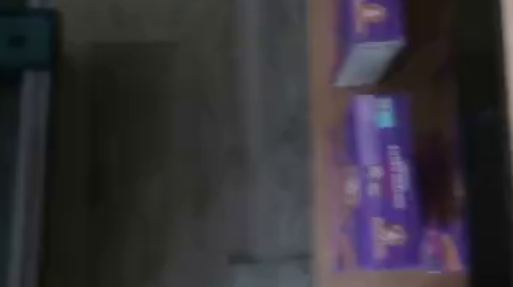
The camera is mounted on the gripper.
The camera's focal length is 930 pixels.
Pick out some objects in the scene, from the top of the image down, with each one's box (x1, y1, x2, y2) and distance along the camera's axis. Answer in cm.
- purple box: [337, 95, 423, 270]; 73.3 cm
- purple box: [421, 140, 469, 273]; 84.4 cm

